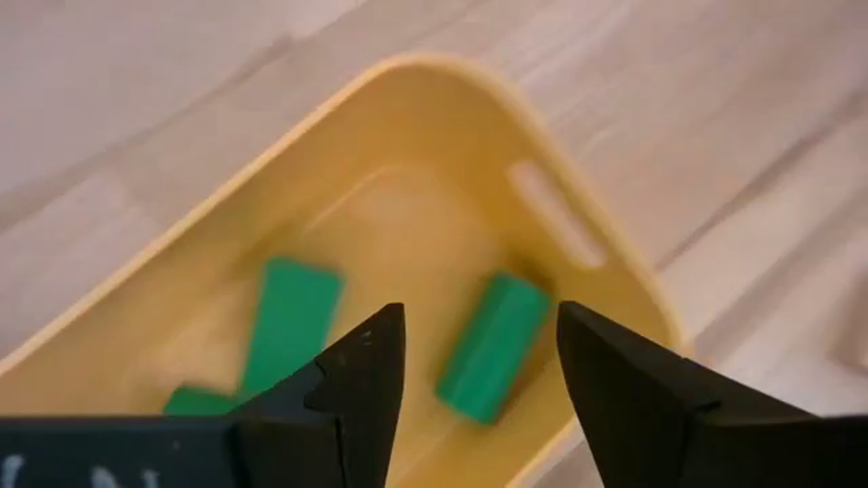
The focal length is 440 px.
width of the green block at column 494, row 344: 3 centimeters
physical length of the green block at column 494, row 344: 6 centimeters
